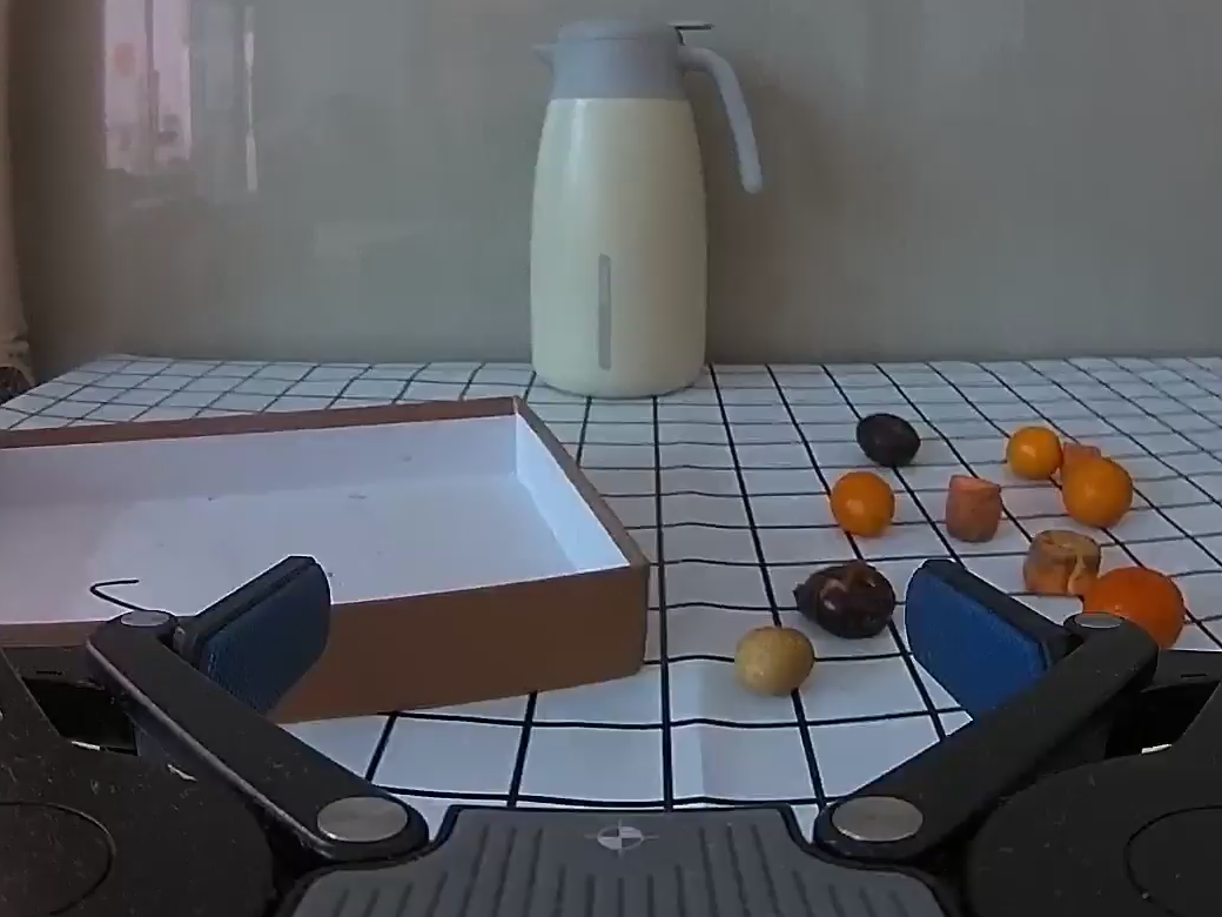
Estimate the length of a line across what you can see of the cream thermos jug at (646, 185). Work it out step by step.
Actual size ≈ 26.7 cm
Edges: (638, 395), (653, 24)
Apparent size = √((653 − 638)² + (395 − 24)²) = 371 px
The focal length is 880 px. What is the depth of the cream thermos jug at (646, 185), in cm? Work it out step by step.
Depth = focal length × actual size ÷ apparent size = 880 × 26.7 ÷ 371 = 63.3 cm
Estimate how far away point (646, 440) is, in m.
0.561
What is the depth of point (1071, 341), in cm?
73.9
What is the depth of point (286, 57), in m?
0.698
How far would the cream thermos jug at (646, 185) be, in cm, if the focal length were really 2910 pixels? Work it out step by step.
Depth = focal length × actual size ÷ apparent size = 2910 × 26.7 ÷ 371 = 209.4 cm
